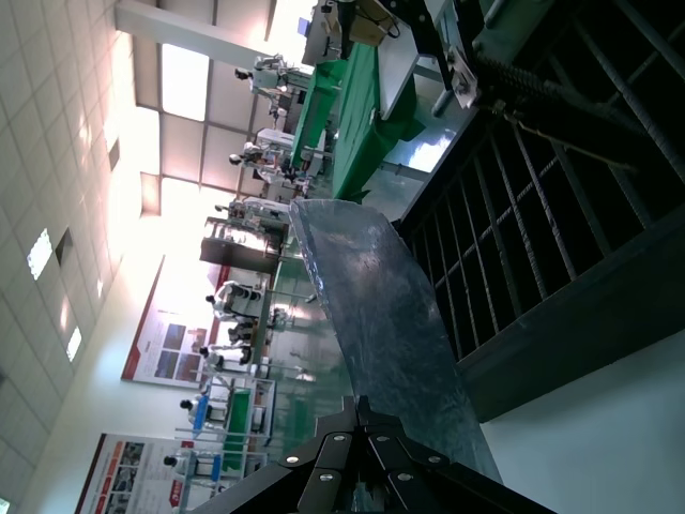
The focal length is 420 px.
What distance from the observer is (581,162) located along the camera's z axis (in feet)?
1.220

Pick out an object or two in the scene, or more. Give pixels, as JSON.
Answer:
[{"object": "packaging", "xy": [375, 311]}]

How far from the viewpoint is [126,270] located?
797.6 centimetres

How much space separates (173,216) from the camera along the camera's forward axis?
28.273 ft

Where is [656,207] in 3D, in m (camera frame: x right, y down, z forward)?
(0.213, -0.032, 0.279)

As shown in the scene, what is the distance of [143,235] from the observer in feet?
27.306

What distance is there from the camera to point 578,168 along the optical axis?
0.370 m

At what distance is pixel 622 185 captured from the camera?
12.22 inches

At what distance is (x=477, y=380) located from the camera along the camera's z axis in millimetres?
434

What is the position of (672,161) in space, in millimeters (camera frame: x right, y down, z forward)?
(211, -59, 263)

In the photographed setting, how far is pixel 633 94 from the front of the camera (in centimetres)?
30.9
